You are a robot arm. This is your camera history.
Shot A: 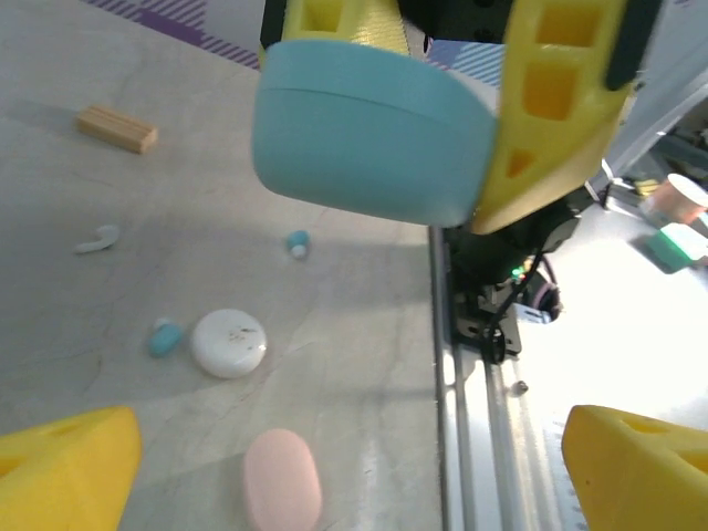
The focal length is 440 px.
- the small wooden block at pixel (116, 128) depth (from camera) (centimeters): 38.7
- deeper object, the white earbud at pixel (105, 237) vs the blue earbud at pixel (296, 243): blue earbud
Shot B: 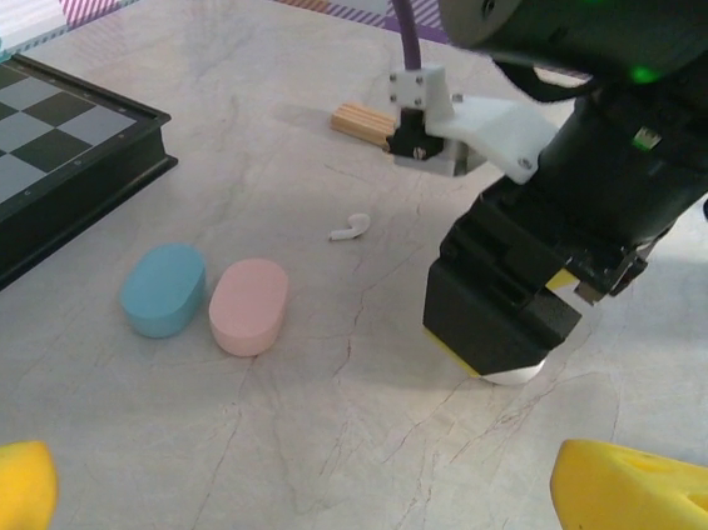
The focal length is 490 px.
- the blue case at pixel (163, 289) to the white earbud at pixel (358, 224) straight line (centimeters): 14.7
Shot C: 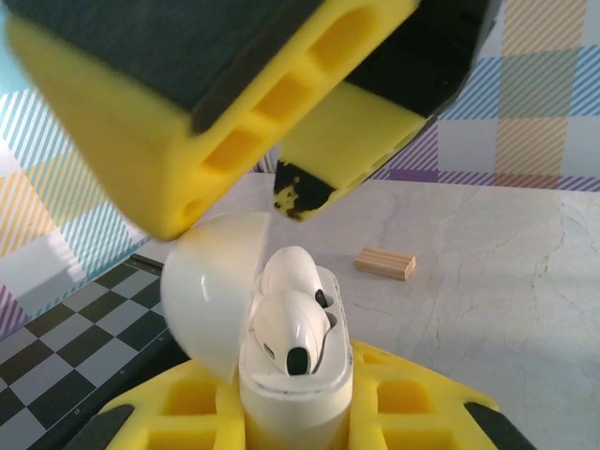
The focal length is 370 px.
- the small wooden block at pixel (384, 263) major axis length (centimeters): 6.2
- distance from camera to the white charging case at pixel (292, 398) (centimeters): 5.5
